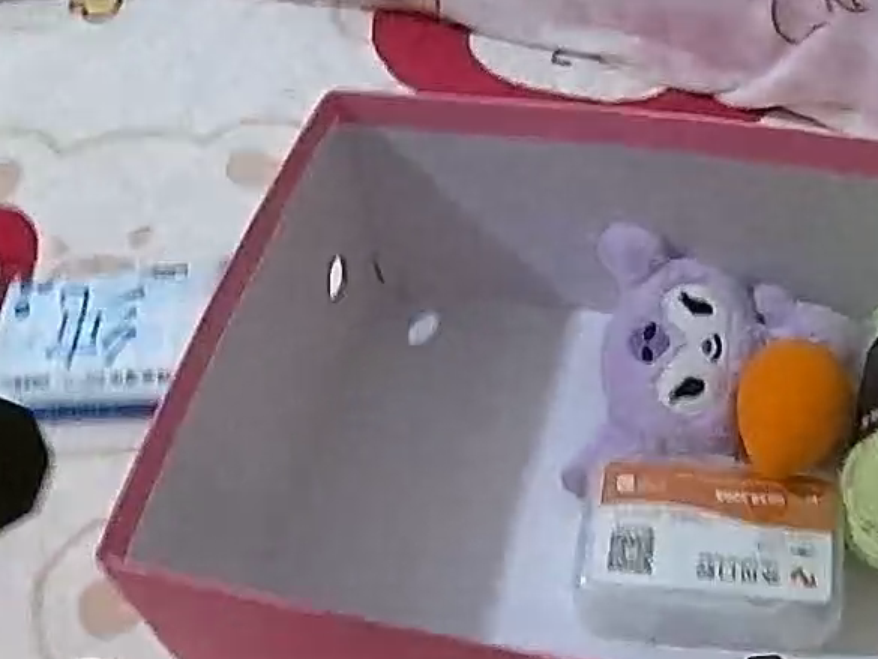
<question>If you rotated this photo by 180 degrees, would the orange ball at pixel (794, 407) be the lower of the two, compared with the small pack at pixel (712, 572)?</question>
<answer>Yes.</answer>
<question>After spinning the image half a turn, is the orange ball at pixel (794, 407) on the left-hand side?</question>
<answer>Yes.</answer>
